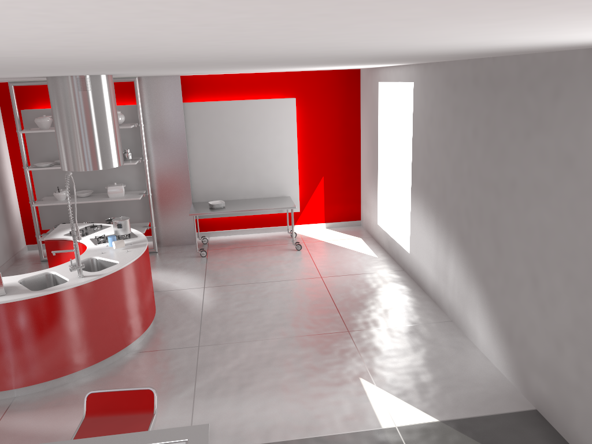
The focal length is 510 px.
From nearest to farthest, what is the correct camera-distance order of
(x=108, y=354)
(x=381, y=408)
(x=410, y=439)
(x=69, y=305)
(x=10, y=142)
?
(x=410, y=439) < (x=381, y=408) < (x=69, y=305) < (x=108, y=354) < (x=10, y=142)

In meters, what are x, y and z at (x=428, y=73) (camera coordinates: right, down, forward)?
(1.42, -1.59, 5.48)

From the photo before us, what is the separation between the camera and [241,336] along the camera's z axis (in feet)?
17.0

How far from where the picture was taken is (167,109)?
299 inches

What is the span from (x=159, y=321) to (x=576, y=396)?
401 centimetres

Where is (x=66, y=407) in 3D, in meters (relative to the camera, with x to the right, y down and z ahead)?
(-1.86, 1.50, 4.15)

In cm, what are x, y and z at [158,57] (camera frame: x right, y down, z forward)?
(-59, -70, 219)

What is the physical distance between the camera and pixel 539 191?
12.0ft

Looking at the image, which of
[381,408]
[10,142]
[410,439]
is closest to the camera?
[410,439]

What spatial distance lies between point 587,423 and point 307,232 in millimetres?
5663

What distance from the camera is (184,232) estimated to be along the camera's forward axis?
26.6 ft

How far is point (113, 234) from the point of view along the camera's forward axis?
5.75 metres

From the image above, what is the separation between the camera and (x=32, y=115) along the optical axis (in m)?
7.43

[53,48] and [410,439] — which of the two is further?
[410,439]

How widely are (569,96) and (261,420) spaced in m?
3.13

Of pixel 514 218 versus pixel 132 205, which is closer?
pixel 514 218

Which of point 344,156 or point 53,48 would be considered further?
point 344,156

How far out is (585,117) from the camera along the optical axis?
3.14 metres

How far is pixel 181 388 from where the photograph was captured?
434cm

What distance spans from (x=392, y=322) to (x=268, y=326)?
4.25 feet

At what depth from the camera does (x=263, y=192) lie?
26.9 feet

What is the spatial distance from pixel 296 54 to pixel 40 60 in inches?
43.6

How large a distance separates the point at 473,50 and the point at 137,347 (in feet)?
13.2
